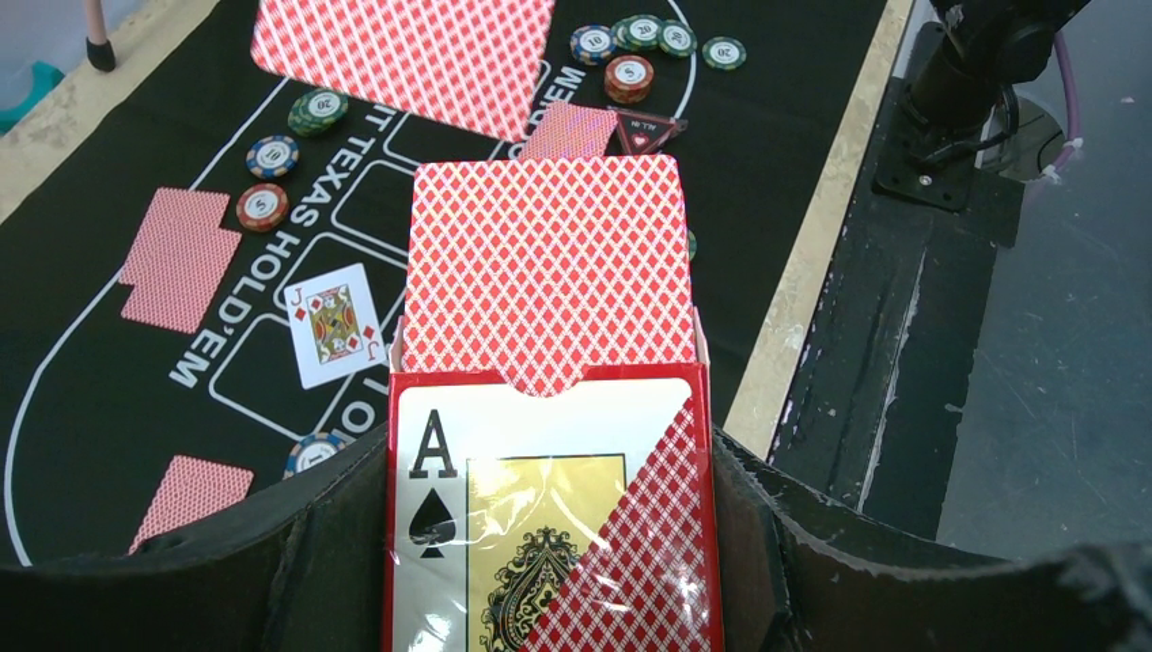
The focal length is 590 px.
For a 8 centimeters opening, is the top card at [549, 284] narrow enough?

Yes.

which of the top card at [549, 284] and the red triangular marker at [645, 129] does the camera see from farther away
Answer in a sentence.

My answer is the red triangular marker.

